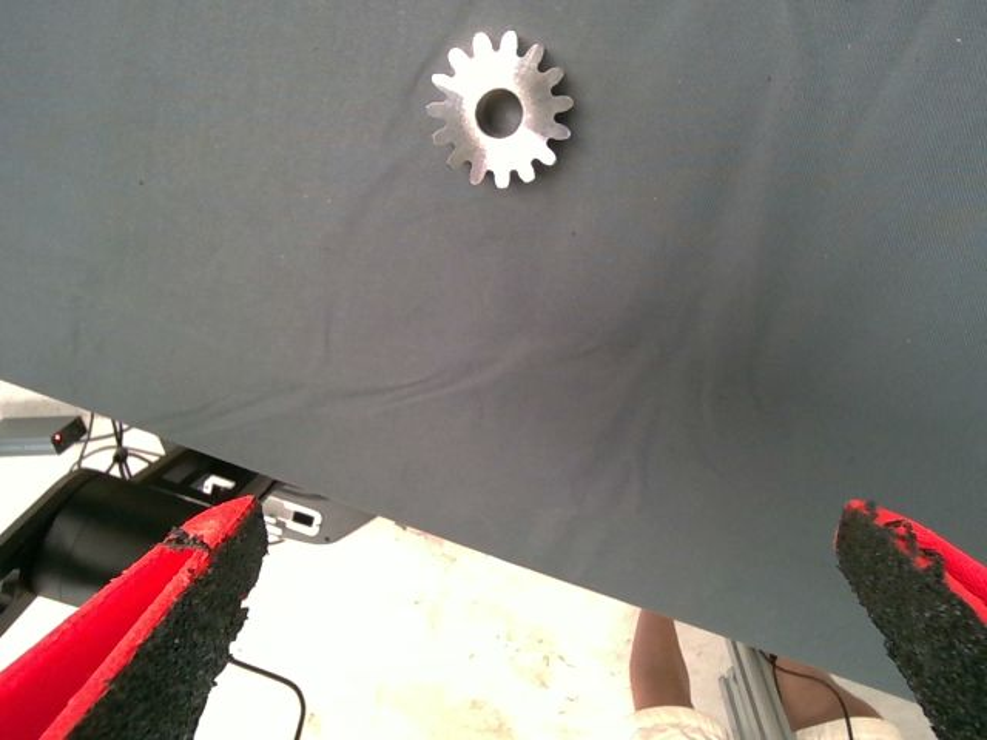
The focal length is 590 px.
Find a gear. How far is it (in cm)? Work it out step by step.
Pixel: (485, 73)
Edges: (451, 49), (541, 162)
Span in the image = sqrt((541 - 451)^2 + (162 - 49)^2) = 144 px
Physical span ≈ 4.6 cm
Distance = focal length * physical span / span in the image = 590 * 4.6 / 144 = 18.8 cm
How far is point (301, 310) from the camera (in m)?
0.272
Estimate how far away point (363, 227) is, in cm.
25.1
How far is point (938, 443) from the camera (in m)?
0.271
